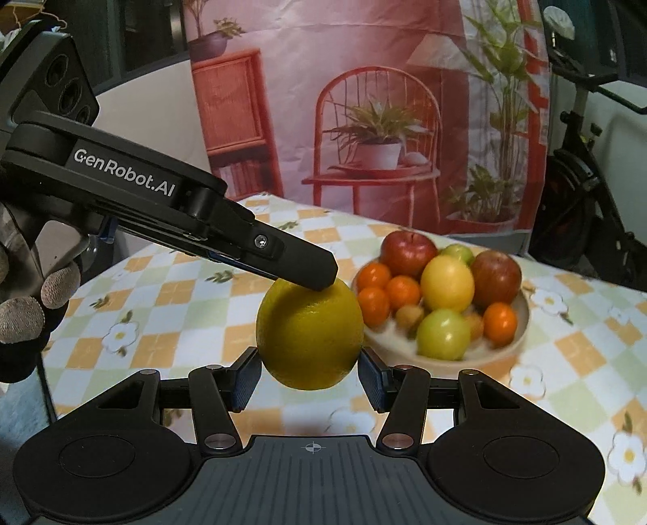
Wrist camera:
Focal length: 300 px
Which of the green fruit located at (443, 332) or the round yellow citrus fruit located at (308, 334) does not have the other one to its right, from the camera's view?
the green fruit
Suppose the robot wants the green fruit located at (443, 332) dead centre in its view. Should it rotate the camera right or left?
right
